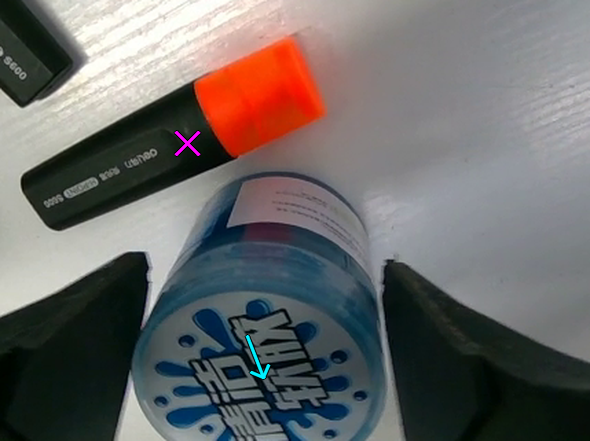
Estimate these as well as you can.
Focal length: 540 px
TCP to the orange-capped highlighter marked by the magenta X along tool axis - 3.8 cm.
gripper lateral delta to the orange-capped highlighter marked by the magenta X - Left: 2.4 cm.
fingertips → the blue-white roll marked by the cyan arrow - 3.0 cm.
